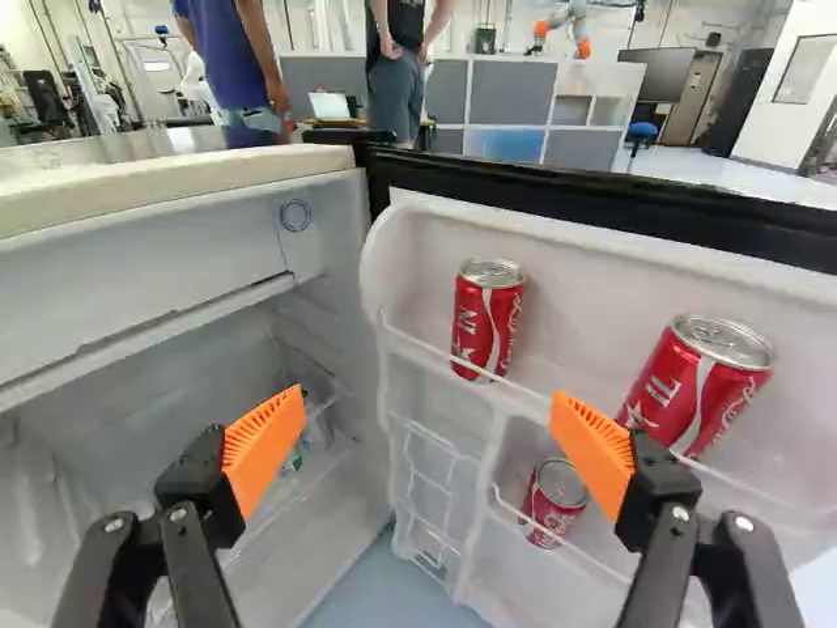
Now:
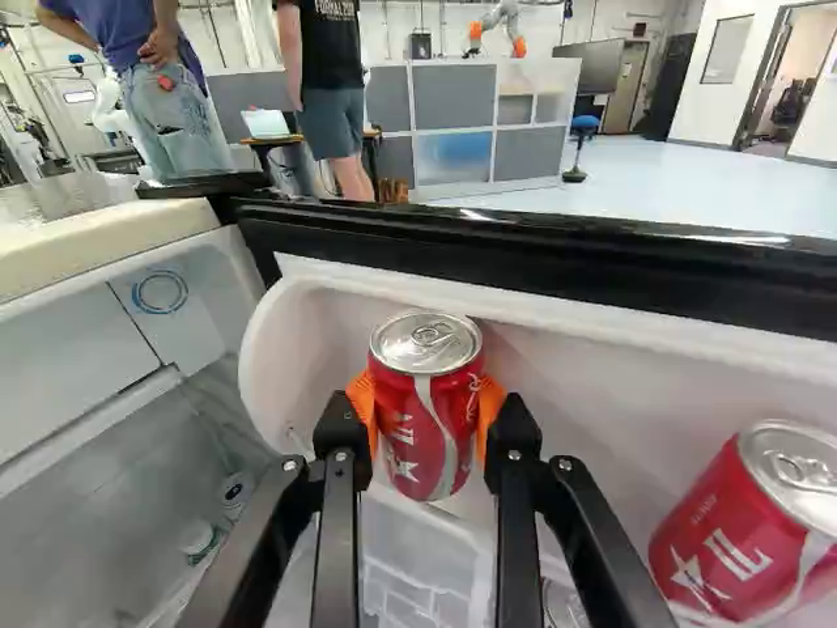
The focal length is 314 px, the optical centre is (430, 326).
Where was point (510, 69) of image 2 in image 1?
[572, 70]
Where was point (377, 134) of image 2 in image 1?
[431, 124]
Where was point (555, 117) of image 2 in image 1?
[612, 121]
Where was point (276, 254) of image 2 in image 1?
[390, 188]
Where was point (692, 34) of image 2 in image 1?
[769, 49]
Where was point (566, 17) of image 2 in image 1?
[637, 21]
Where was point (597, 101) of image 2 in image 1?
[658, 109]
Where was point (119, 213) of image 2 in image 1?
[303, 148]
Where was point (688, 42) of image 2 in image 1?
[764, 57]
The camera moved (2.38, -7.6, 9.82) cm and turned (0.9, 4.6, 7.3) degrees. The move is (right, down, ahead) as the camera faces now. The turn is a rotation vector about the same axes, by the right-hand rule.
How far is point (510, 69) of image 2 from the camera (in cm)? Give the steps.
In image 1: (572, 70)
Lens distortion: small
With the camera's turn undone = (572, 70) rotated by (-0.9, -4.6, -7.3) degrees = (510, 71)
Disparity in y = 71 - 69 = 2 px, too small to triangulate
Depth: about 298.5 cm
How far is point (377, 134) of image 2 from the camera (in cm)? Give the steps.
In image 1: (431, 124)
Lens distortion: small
With the camera's turn undone = (431, 124) rotated by (-0.9, -4.6, -7.3) degrees = (381, 133)
Disparity in x = 381 - 377 = 4 px, too small to triangulate
Depth: about 273.0 cm
